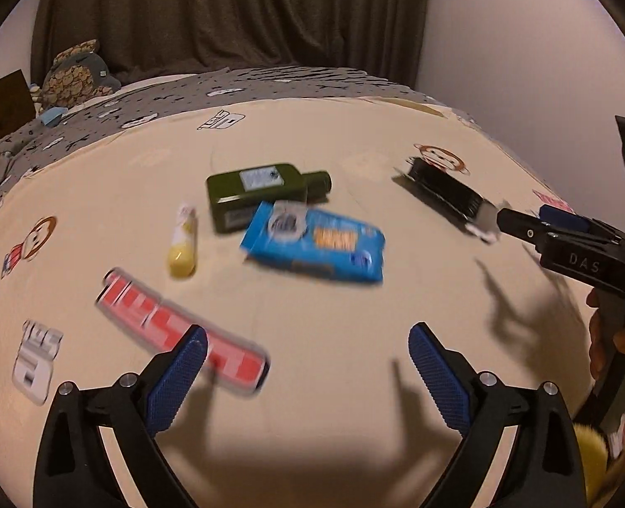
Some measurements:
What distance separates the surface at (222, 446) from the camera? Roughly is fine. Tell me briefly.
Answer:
Along the camera's viewing axis, the surface at (222, 446) is 10 centimeters out.
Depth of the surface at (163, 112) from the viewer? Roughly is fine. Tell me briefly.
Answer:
The surface at (163, 112) is at a depth of 44 centimeters.
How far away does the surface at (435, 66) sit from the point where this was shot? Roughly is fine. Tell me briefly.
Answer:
Looking through the camera, the surface at (435, 66) is about 126 centimeters away.
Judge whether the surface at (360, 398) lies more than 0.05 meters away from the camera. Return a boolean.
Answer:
true
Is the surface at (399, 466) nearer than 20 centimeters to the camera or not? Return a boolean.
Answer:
true
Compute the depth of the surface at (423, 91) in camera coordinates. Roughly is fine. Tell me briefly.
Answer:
The z-distance from the camera to the surface at (423, 91) is 147 centimeters.
